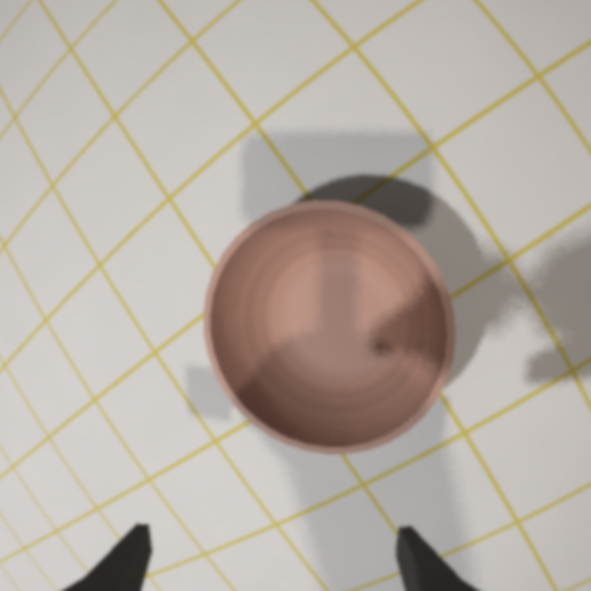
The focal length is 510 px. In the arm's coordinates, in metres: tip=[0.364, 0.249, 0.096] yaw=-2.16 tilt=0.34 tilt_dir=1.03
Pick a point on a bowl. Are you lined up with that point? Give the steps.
Bowl: pixel (330, 328)
Where the gripper would land: (336, 434)
Offset right in the picture ≈ -0.008 m
Offset up in the picture ≈ 0.038 m
Picture right, in the arm's axes = (cos(yaw), sin(yaw)) = (cos(-2.16), sin(-2.16)) = (-0.556, -0.831)
Picture up, in the arm's axes = (-sin(yaw), cos(yaw)) = (0.831, -0.556)
Move = offset right × picture right + offset up × picture up = -0.008 × (-0.556, -0.831) + 0.038 × (0.831, -0.556) = (0.036, -0.014) m
Target = tip + move = (0.364, 0.249) + (0.036, -0.014) = (0.400, 0.235) m
Length of the move = √(0.036² + (-0.014)²) = 0.039 m
Lined up (within 0.02 m)? 0.039 ≥ 0.02, so no
